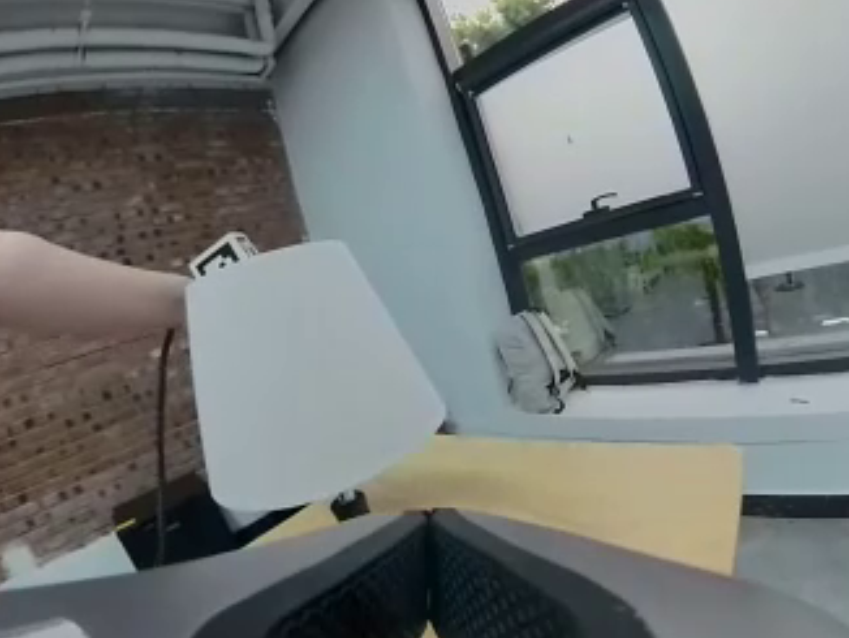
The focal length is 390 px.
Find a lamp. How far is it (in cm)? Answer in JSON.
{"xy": [311, 391], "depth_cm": 25.5}
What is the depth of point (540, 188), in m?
1.635
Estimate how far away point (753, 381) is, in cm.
117.6
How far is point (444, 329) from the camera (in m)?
1.806
